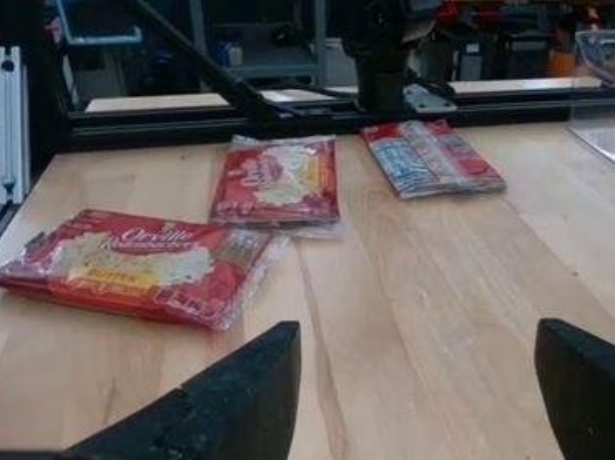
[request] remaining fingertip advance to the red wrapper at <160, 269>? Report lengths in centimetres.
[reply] 22.8 cm.
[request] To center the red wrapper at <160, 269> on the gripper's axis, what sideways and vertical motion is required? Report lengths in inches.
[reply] Left by 5.7 in, then down by 3.2 in.
